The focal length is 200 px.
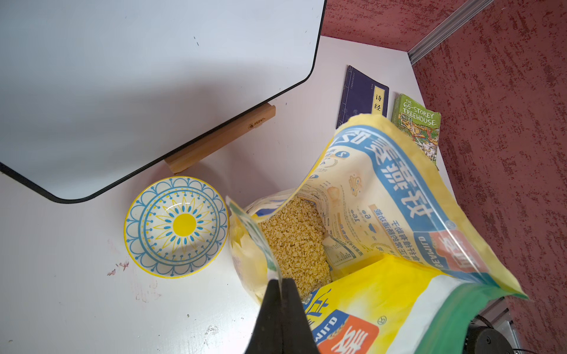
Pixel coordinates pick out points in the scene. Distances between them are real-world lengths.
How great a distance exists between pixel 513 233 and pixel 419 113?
1.275 ft

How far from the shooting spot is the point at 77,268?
253 mm

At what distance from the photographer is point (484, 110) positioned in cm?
55.5

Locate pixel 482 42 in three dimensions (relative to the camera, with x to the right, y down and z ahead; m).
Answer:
(0.552, -0.341, 0.545)

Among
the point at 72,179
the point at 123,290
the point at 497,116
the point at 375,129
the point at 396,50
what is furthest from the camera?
the point at 396,50

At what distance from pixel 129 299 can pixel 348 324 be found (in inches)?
11.01

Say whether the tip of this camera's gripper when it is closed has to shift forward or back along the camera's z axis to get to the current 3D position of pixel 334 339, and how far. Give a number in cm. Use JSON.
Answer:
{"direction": "forward", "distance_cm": 6.7}

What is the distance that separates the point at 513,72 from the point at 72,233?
943 mm

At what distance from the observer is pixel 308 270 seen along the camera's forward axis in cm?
30.9

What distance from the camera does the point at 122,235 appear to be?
0.277 meters

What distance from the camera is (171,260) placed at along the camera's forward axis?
0.271 metres

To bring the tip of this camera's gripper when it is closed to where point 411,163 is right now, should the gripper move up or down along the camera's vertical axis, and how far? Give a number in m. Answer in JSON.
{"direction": "up", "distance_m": 0.058}

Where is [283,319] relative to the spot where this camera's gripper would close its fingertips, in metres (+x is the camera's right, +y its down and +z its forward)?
(0.001, -0.003, -0.026)

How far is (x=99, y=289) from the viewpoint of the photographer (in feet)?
0.841

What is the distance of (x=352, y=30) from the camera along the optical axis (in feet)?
1.806

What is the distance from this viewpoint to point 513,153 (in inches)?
20.20

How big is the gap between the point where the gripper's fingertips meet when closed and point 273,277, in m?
0.008

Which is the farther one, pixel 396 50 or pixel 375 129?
pixel 396 50

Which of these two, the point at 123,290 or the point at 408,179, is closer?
the point at 408,179

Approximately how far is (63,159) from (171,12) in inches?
6.52

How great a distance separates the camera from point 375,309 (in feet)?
0.548

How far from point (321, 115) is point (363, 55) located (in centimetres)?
25.9

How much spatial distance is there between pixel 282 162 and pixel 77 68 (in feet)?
0.965

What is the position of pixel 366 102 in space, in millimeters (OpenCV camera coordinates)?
(218, -174, 512)

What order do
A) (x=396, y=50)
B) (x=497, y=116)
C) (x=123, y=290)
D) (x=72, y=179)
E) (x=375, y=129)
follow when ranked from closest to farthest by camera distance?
(x=375, y=129) < (x=72, y=179) < (x=123, y=290) < (x=497, y=116) < (x=396, y=50)

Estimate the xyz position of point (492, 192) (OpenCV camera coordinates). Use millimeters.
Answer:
(595, 46, 558)

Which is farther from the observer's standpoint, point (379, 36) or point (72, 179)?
point (379, 36)
